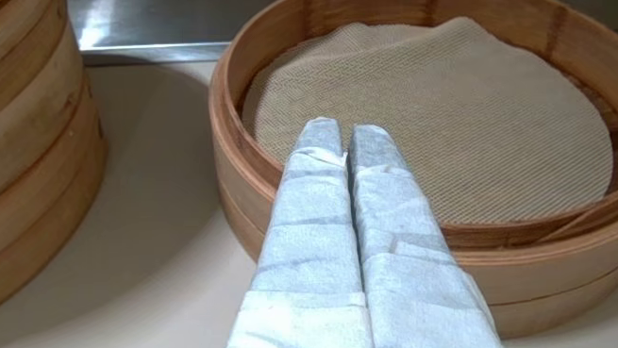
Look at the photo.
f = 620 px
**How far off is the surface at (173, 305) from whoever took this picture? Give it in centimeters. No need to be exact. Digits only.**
33

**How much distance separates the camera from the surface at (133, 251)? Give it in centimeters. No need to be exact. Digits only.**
36

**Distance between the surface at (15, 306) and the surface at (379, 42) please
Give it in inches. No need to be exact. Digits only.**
11

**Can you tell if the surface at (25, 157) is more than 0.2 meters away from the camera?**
yes

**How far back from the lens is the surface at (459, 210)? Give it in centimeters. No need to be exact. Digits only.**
33

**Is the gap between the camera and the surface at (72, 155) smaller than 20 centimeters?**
no

